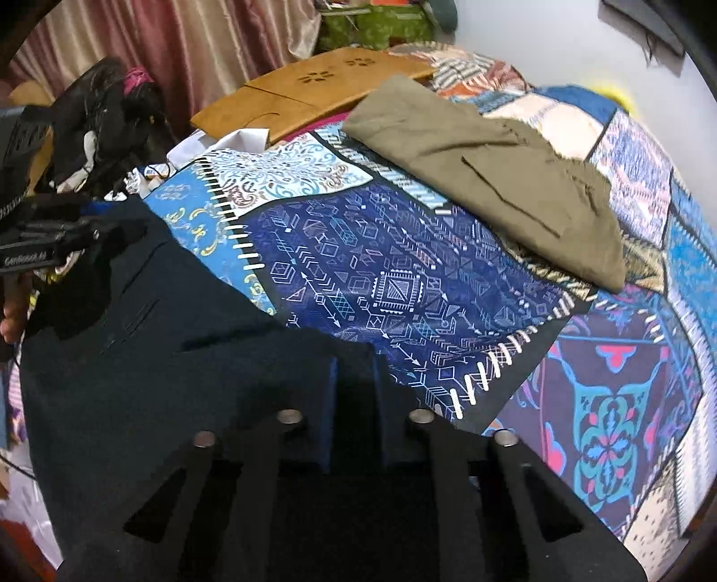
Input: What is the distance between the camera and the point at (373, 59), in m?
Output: 0.51 metres.
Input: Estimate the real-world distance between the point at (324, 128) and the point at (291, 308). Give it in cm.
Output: 25 centimetres.
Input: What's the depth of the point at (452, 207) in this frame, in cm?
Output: 23 centimetres.
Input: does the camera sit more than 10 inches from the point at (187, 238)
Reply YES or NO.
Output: NO.
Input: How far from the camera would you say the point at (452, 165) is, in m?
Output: 0.23 metres.
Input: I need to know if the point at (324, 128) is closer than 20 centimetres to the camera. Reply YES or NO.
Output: NO.
